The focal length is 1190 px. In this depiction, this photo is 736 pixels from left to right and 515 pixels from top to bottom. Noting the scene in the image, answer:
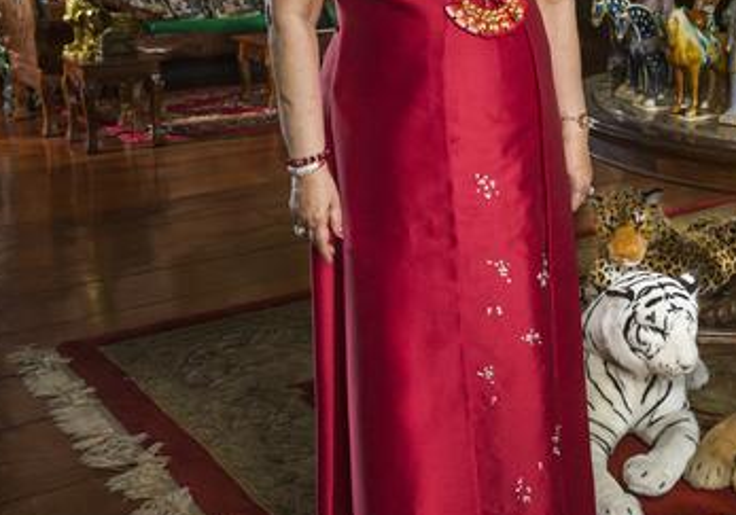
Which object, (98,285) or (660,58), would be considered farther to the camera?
(98,285)

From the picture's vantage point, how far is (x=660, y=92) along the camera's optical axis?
3.25 meters

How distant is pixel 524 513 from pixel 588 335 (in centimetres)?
84

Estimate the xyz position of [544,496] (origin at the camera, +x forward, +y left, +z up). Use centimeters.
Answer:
(200, -29, -39)

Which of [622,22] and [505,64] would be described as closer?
[505,64]

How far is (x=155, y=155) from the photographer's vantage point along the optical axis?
19.8 feet

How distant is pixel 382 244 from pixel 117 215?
319 cm

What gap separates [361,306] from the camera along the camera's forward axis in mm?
1958

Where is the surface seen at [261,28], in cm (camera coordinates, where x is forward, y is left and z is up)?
(769, 69, 148)

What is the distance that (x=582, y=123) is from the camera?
2.14m

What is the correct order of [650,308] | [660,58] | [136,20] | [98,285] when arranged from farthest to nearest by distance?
[136,20] → [98,285] → [660,58] → [650,308]

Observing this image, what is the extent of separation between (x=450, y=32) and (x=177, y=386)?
1.66m

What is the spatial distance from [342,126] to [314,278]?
28 centimetres

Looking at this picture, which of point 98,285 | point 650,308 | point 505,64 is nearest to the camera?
point 505,64

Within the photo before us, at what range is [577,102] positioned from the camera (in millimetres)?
2126

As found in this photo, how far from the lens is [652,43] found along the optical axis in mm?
3204

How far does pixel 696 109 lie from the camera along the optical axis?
311cm

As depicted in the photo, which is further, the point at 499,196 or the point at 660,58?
the point at 660,58

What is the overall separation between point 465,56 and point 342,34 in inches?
8.5

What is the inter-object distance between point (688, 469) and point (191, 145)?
408 centimetres

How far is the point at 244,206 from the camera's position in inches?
197

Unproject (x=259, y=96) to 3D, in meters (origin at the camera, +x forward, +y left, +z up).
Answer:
(7.49, 0.67, 1.01)

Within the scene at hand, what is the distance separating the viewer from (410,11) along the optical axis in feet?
6.05
